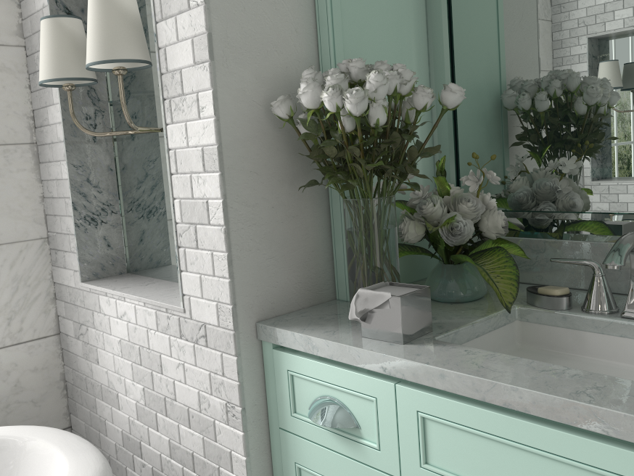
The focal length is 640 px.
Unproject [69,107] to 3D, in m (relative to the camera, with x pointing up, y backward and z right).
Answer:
(0.43, -2.06, -0.81)

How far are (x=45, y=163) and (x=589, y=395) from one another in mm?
2050

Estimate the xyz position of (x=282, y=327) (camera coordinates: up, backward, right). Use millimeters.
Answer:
(-222, -1601, -86)

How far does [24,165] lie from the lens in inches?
94.4

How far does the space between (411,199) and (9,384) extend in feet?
5.55

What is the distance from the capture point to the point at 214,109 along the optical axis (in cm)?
154

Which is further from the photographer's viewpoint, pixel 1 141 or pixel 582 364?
pixel 1 141

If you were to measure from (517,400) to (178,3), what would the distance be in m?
1.20

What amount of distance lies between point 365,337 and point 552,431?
48cm

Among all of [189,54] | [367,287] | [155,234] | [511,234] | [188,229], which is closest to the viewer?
[367,287]

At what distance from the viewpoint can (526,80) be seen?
1798 millimetres

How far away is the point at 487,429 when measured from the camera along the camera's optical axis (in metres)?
1.19

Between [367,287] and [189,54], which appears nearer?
[367,287]

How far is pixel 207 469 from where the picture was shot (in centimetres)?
182

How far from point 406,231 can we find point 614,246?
0.51 m

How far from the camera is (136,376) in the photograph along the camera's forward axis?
207 centimetres

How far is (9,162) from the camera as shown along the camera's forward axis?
2361 millimetres

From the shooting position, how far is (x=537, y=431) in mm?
1118

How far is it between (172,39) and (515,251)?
1.06 metres

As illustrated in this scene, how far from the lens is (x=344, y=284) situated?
1.82 m

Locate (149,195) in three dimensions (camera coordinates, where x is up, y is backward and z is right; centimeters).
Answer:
(15, -221, -58)

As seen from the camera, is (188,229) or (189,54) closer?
(189,54)

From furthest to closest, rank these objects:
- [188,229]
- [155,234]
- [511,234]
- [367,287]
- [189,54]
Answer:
[155,234]
[511,234]
[188,229]
[189,54]
[367,287]
